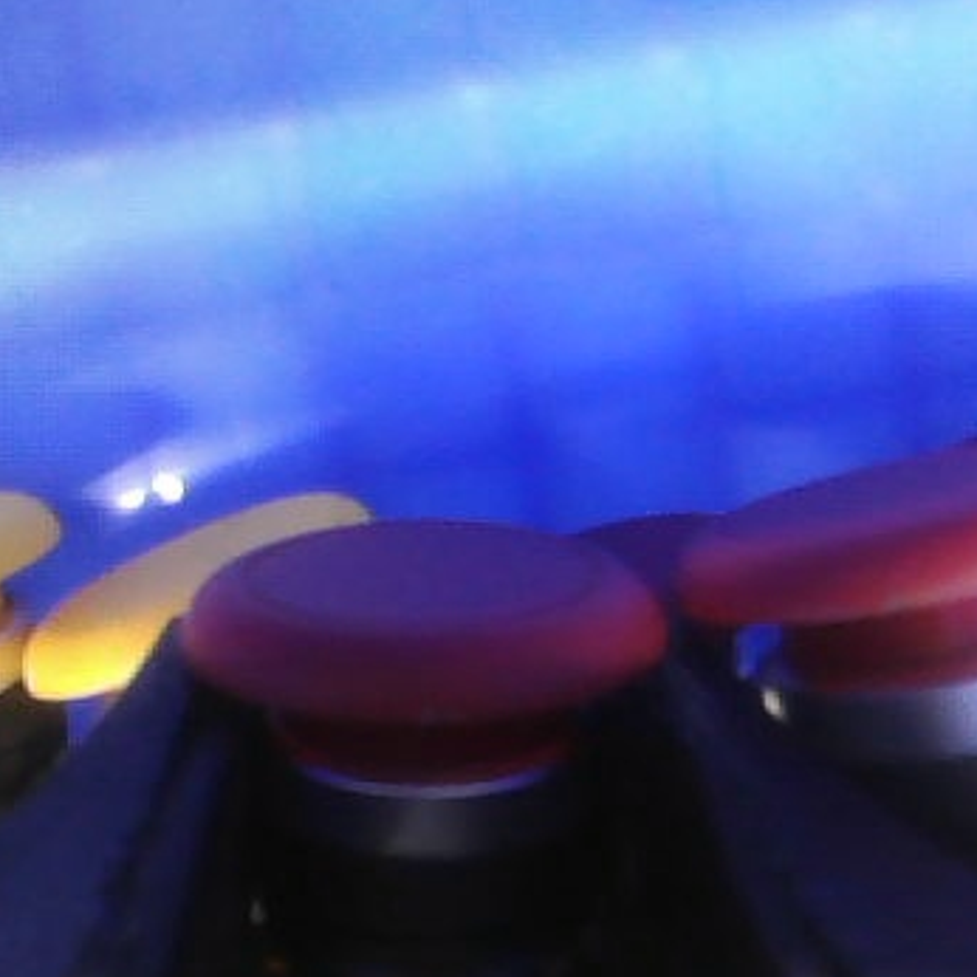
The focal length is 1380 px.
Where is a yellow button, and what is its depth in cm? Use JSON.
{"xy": [91, 648], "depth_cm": 13.2}
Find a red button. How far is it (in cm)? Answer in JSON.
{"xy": [416, 650], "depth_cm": 9.8}
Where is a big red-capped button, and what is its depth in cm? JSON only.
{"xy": [919, 563], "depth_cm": 10.1}
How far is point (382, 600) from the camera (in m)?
0.107
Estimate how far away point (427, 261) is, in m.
0.157
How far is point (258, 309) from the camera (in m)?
0.159
